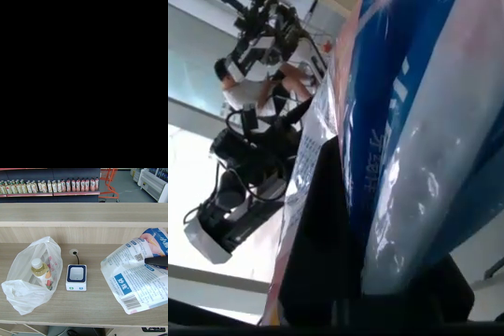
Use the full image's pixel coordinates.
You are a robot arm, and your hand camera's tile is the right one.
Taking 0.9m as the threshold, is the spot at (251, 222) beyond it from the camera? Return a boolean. False
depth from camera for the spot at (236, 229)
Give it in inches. 26.9in.
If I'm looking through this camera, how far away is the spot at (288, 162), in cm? 62.7cm.
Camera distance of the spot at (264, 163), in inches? 24.6in.
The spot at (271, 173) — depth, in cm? 63.1cm.
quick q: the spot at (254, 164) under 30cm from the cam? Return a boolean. False
